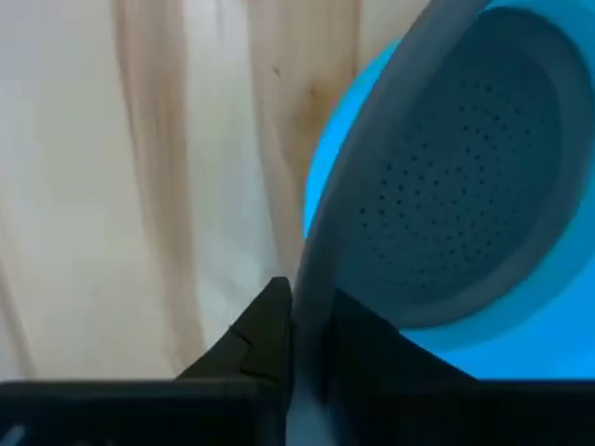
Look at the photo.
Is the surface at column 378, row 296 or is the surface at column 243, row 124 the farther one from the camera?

Measured from the camera, the farther of the surface at column 378, row 296 and the surface at column 243, row 124 is the surface at column 378, row 296.

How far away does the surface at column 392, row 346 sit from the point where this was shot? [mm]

The camera sees the surface at column 392, row 346 at a depth of 70 millimeters.

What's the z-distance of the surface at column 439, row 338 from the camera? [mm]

The estimated depth of the surface at column 439, row 338 from the camera is 180 millimeters.

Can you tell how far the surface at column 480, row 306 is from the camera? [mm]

Along the camera's viewing axis, the surface at column 480, row 306 is 185 millimeters out.

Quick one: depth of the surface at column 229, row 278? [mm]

In this image, the depth of the surface at column 229, row 278 is roughly 167 millimeters.

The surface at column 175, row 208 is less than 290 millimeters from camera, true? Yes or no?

Yes

